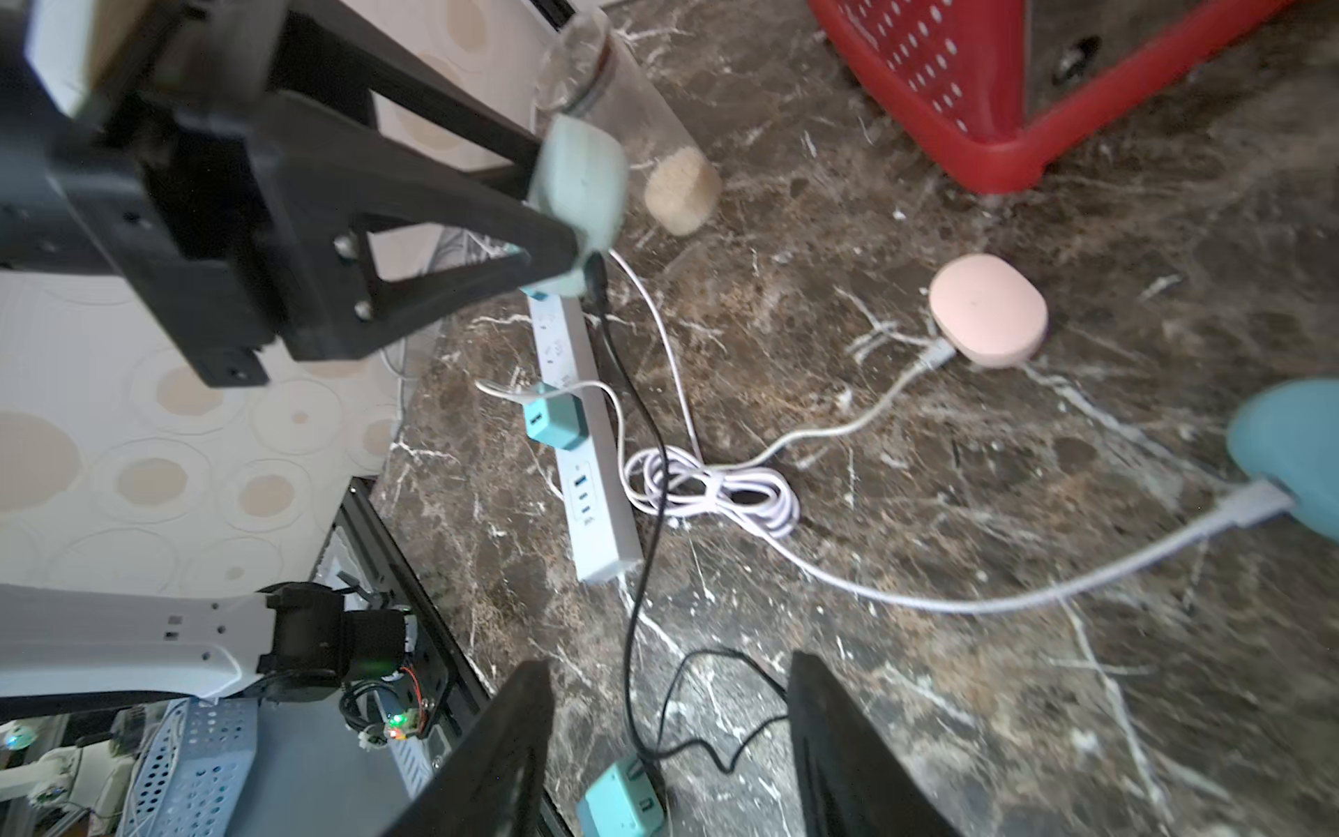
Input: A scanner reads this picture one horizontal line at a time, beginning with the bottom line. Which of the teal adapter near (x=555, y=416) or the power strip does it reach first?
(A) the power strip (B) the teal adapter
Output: A
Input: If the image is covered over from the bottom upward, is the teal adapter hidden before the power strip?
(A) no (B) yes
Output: A
